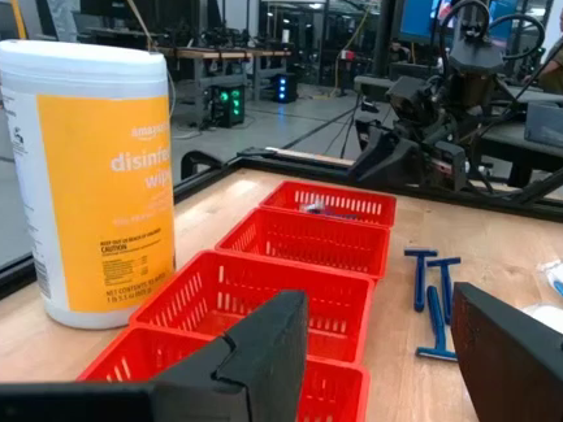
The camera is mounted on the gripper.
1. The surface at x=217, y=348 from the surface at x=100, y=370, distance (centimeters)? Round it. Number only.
21
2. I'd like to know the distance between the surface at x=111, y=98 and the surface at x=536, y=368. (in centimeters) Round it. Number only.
30
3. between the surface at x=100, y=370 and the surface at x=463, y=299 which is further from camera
surface at x=100, y=370
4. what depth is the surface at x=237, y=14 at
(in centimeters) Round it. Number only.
475
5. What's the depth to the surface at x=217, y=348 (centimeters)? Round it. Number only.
7
